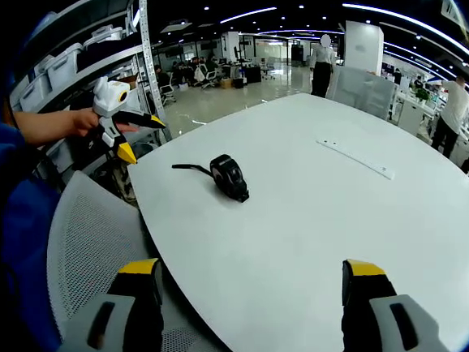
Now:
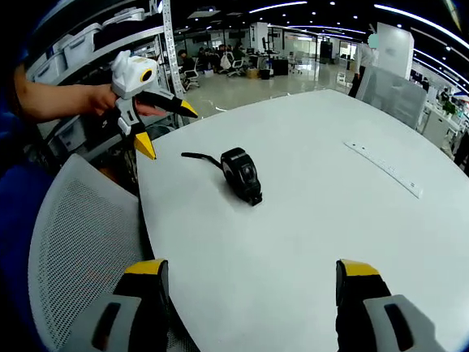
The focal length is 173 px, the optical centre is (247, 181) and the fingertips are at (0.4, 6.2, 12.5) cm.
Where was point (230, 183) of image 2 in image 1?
[219, 187]
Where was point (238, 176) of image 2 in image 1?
[226, 178]
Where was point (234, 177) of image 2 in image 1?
[224, 179]
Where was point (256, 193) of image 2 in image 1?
[243, 191]
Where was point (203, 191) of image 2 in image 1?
[195, 197]
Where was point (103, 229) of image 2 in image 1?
[111, 237]
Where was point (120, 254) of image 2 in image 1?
[131, 258]
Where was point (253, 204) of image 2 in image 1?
[242, 201]
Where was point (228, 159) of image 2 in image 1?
[217, 164]
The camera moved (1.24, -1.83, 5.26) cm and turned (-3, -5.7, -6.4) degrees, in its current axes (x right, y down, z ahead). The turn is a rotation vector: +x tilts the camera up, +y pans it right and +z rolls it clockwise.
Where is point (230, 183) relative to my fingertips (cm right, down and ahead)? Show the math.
Same point in image 1: (219, 187)
Lens distortion: small
Without the rotation = (219, 187) rotated by (3, 5.7, 6.4) degrees = (236, 176)
Shift in y = 176 - 183 = -7 px, too small to triangulate
Depth by eye ≈ 35.3 cm
Right of the camera = (x - centre x) * depth / focal length = (230 - 247) * 35.3 / 173 = -3.5 cm
Down from the camera = (y - centre y) * depth / focal length = (183 - 181) * 35.3 / 173 = 0.4 cm
Offset = (right, down, depth) - fingertips = (-3.5, 0.4, 35.3) - (0.4, 6.2, 12.5) = (-3.9, -5.8, 22.8) cm
Between the fingers? no
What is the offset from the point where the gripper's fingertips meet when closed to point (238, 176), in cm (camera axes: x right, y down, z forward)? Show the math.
Same point in image 1: (226, 178)
Lens distortion: small
Without the rotation = (226, 178) rotated by (3, 5.7, 6.4) degrees = (244, 168)
Shift in y = 168 - 176 = -8 px, too small to triangulate
Depth by eye ≈ 30.8 cm
Right of the camera = (x - centre x) * depth / focal length = (238 - 247) * 30.8 / 173 = -1.6 cm
Down from the camera = (y - centre y) * depth / focal length = (176 - 181) * 30.8 / 173 = -0.9 cm
Offset = (right, down, depth) - fingertips = (-1.6, -0.9, 30.8) - (0.4, 6.2, 12.5) = (-2.0, -7.1, 18.3) cm
Between the fingers? no
